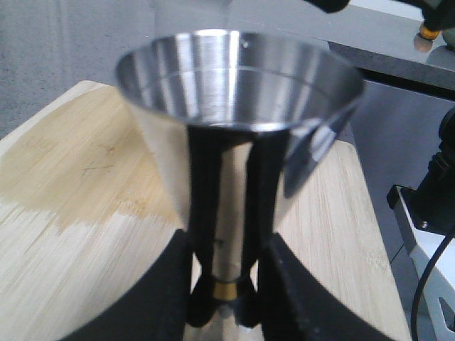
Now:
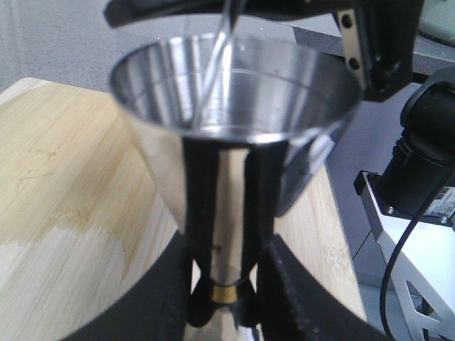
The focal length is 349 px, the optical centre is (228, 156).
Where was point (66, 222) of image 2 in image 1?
[126, 209]
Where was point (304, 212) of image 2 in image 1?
[343, 215]
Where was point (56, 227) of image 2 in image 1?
[117, 213]
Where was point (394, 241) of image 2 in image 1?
[428, 256]
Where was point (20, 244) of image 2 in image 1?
[87, 224]
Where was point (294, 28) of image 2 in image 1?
[329, 43]
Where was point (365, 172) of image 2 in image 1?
[398, 187]
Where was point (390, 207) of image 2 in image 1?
[424, 222]
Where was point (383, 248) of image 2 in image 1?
[416, 262]
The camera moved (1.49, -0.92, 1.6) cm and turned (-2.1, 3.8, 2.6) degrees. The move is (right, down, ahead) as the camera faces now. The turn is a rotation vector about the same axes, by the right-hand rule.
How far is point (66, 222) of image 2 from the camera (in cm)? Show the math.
Match in image 1: (126, 209)
Lens distortion: small
Corrected for the turn = (126, 209) rotated by (2.1, -3.8, -2.6) degrees = (103, 202)
Disparity in x = 103 - 66 = 37 px
Pixels from centre = 103 - 228 = -125 px
Depth = (focal length * move right - pixels from centre * move ahead) / disparity = (349 * 1.49 - (-125) * 1.6) / 37 = (520.01 - (-200)) / 37 = 720.01 / 37 = 19.5 cm
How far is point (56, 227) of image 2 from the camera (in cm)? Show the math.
Match in image 1: (117, 213)
Lens distortion: small
Corrected for the turn = (117, 213) rotated by (2.1, -3.8, -2.6) degrees = (94, 207)
Disparity in x = 94 - 56 = 38 px
Pixels from centre = 94 - 228 = -134 px
Depth = (focal length * move right - pixels from centre * move ahead) / disparity = (349 * 1.49 - (-134) * 1.6) / 38 = (520.01 - (-214.4)) / 38 = 734.41 / 38 = 19.3 cm
